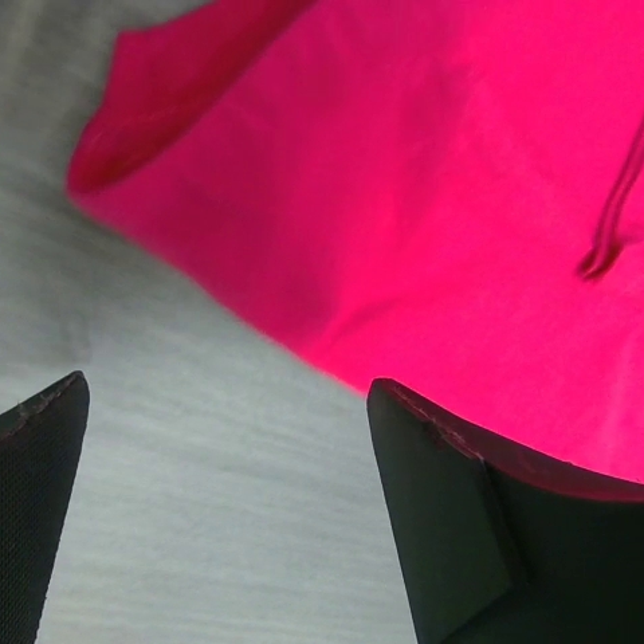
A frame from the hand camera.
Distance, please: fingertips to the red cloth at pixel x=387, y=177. 3.0 inches
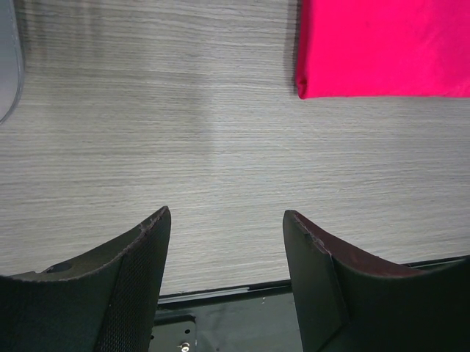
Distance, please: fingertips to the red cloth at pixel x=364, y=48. 8.4 inches
